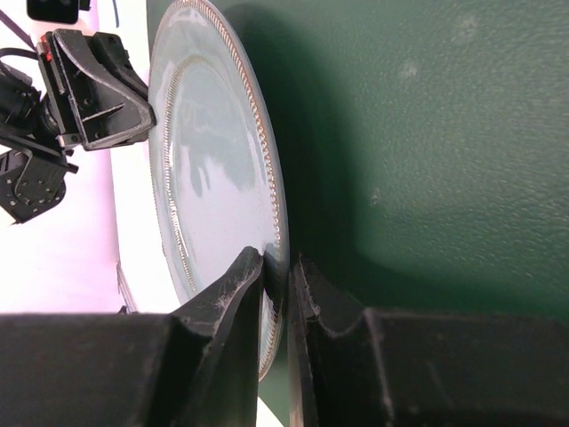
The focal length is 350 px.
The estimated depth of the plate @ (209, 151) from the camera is 222 millimeters.
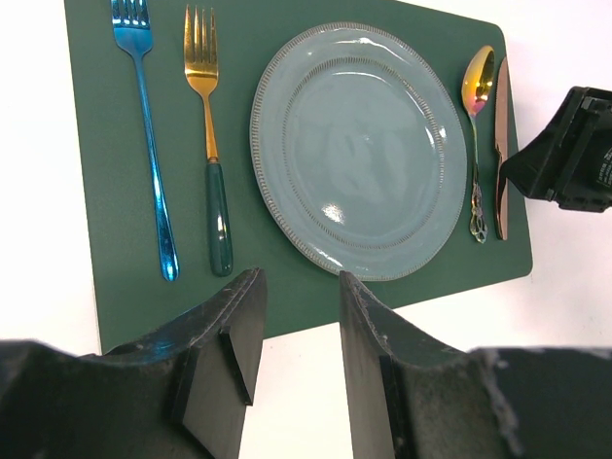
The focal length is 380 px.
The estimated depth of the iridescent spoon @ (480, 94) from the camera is 397 millimeters.
